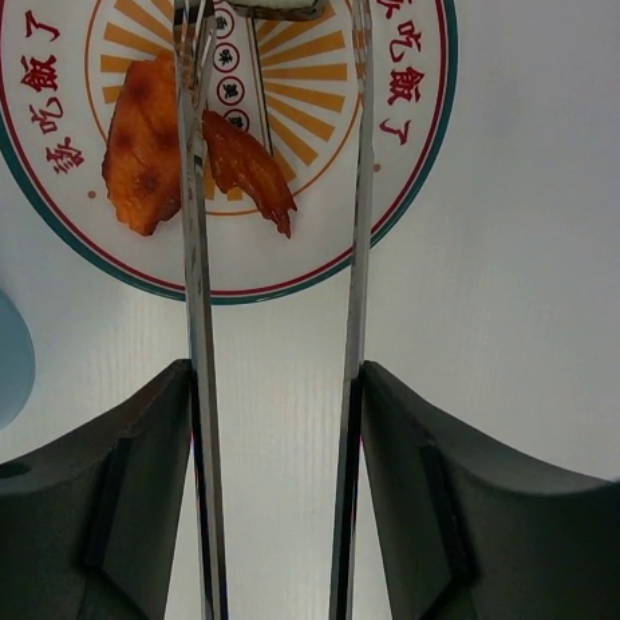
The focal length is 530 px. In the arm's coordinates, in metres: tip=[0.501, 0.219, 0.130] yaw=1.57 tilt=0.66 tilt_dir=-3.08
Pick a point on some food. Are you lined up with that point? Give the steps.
Food: pixel (259, 3)
Going straight down, the gripper lands at: (289, 293)
Offset right in the image ≈ -0.011 m
Offset up in the image ≈ 0.124 m
Image right, in the arm's axes = (cos(yaw), sin(yaw)) = (cos(1.57), sin(1.57)) = (0.001, 1.000)
Image up, in the arm's axes = (-sin(yaw), cos(yaw)) = (-1.000, 0.001)
Move = offset right × image right + offset up × image up = -0.011 × (0.001, 1.000) + 0.124 × (-1.000, 0.001) = (-0.124, -0.011) m
Goal = tip + move = (0.501, 0.219) + (-0.124, -0.011) = (0.377, 0.208) m
Distance to move = √((-0.124)² + (-0.011)²) = 0.124 m
Lined up (within 0.02 m)? 0.124 ≥ 0.02, so no
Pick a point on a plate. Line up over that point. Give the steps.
Plate: pixel (59, 38)
Going straight down, the gripper lands at: (289, 293)
Offset right in the image ≈ -0.100 m
Offset up in the image ≈ 0.117 m
Image right, in the arm's axes = (cos(yaw), sin(yaw)) = (cos(1.57), sin(1.57)) = (0.001, 1.000)
Image up, in the arm's axes = (-sin(yaw), cos(yaw)) = (-1.000, 0.001)
Move = offset right × image right + offset up × image up = -0.100 × (0.001, 1.000) + 0.117 × (-1.000, 0.001) = (-0.117, -0.100) m
Goal = tip + move = (0.501, 0.219) + (-0.117, -0.100) = (0.384, 0.119) m
Distance to move = √((-0.117)² + (-0.100)²) = 0.154 m
Lined up to begin with (within 0.02 m)? 0.154 ≥ 0.02, so no
